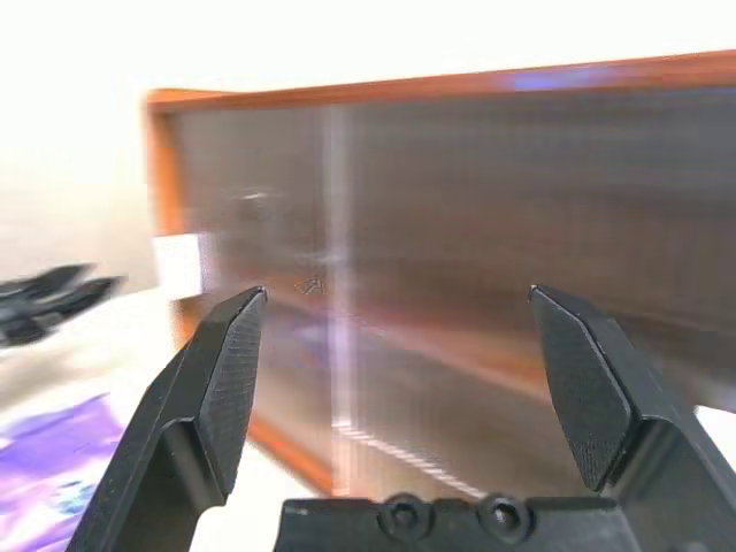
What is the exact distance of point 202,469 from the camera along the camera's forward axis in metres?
0.073

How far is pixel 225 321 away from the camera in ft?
0.289

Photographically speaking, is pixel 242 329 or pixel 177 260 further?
pixel 177 260

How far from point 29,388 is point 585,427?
1.763 feet

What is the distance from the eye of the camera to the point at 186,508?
7.2 centimetres

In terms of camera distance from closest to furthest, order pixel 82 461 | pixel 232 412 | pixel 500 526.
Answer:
1. pixel 500 526
2. pixel 232 412
3. pixel 82 461

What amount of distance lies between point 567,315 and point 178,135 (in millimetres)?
352

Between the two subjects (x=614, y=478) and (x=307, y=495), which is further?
(x=307, y=495)

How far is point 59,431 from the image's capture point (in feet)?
1.262

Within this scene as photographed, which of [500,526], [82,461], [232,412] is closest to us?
[500,526]

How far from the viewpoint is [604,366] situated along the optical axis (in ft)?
0.251

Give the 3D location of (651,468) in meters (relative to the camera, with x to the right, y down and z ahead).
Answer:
(0.045, 0.030, 0.070)

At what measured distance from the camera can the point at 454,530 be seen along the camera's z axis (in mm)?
61

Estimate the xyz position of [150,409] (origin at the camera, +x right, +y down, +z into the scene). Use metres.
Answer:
(-0.033, 0.021, 0.069)

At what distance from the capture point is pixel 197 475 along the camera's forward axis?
7.3 centimetres

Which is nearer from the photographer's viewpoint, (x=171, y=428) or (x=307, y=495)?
(x=171, y=428)

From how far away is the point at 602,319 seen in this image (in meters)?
0.087

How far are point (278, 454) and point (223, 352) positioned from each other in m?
0.342

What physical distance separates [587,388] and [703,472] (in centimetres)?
2.2

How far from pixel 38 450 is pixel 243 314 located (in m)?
0.379

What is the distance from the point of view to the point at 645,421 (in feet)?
0.222

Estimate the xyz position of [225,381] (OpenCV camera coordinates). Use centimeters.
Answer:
(-2.4, 1.9, 8.1)

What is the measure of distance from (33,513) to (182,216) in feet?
0.776
